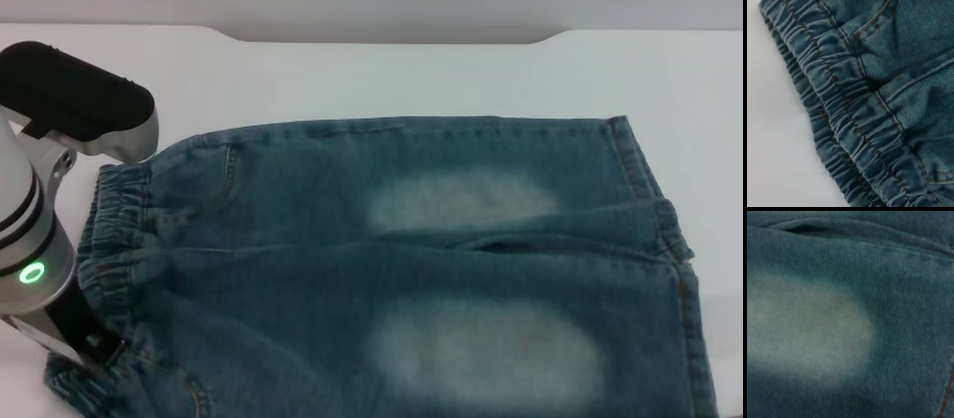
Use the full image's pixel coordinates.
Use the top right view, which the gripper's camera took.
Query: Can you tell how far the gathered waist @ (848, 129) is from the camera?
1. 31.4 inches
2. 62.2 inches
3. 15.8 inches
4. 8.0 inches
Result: 4
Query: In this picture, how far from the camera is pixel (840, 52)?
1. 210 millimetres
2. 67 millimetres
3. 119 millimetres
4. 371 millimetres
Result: 1
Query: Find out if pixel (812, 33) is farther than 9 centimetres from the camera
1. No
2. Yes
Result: 2
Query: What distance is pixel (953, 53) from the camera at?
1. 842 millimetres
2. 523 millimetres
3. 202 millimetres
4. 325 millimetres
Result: 3
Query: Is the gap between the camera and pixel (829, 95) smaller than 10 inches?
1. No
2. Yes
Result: 2
